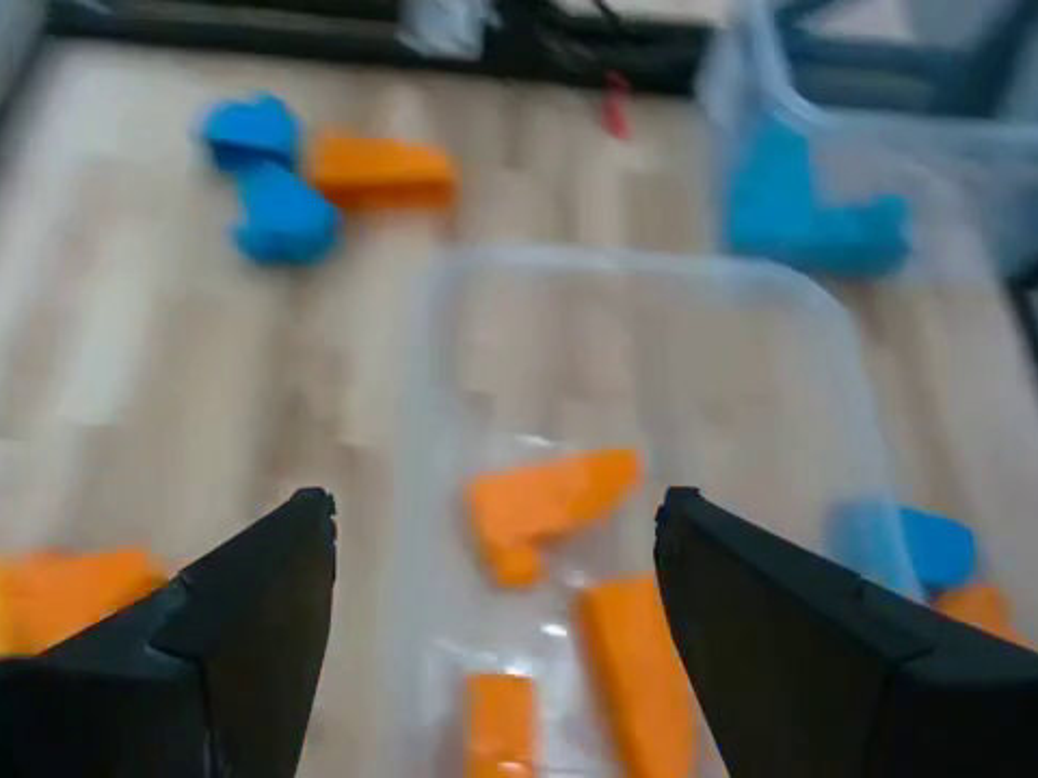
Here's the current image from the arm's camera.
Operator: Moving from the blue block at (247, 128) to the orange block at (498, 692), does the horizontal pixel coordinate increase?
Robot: yes
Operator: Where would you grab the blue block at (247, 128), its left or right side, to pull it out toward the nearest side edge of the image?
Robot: left
